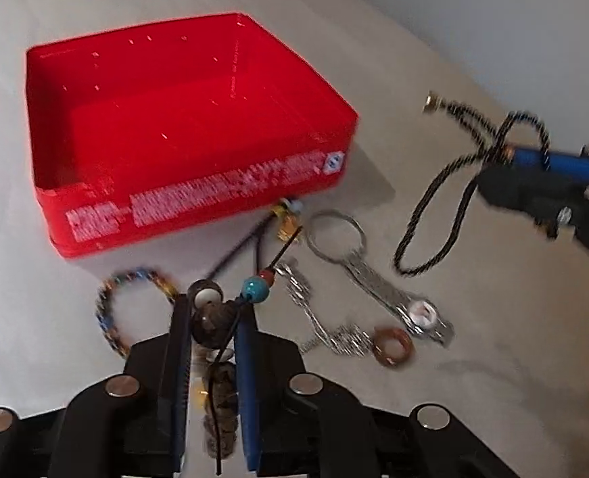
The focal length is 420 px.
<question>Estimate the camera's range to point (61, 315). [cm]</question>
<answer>23.6</answer>
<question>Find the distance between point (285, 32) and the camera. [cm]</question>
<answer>56.1</answer>
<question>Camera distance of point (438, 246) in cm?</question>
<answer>34.0</answer>
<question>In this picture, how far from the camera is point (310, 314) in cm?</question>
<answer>27.7</answer>
